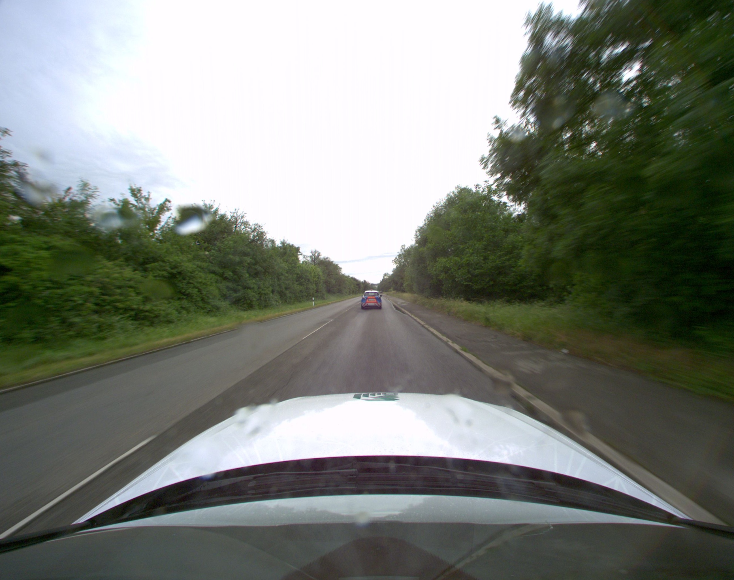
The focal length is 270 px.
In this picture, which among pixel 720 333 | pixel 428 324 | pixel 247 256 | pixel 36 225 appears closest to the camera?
pixel 720 333

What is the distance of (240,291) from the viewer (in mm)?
23381

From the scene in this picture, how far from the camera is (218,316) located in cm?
1744

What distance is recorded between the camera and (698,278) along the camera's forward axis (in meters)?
3.97

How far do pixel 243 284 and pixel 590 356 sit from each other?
2493 cm

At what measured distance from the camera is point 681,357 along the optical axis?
3.77 m

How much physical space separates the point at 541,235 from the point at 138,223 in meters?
18.5

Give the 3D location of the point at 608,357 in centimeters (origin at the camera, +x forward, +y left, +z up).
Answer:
(456, -393, -113)

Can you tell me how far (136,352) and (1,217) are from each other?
1039 cm

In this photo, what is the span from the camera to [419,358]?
604 centimetres

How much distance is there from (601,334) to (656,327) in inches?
31.6

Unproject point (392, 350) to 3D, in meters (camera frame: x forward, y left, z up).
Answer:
(6.83, -0.52, -1.53)

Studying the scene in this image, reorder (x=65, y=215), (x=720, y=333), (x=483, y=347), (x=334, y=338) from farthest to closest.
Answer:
1. (x=65, y=215)
2. (x=334, y=338)
3. (x=483, y=347)
4. (x=720, y=333)

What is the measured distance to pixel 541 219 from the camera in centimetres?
575

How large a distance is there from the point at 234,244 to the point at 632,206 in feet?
80.5

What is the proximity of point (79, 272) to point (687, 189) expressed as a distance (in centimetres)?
1758

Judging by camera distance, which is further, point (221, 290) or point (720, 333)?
point (221, 290)

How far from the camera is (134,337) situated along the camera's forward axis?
9.76 m

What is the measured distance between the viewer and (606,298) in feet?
19.3

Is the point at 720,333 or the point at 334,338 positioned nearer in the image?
the point at 720,333

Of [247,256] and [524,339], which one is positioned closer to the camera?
[524,339]

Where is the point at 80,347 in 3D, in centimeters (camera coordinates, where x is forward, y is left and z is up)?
(840, 893, -178)

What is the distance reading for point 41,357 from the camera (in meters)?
6.99
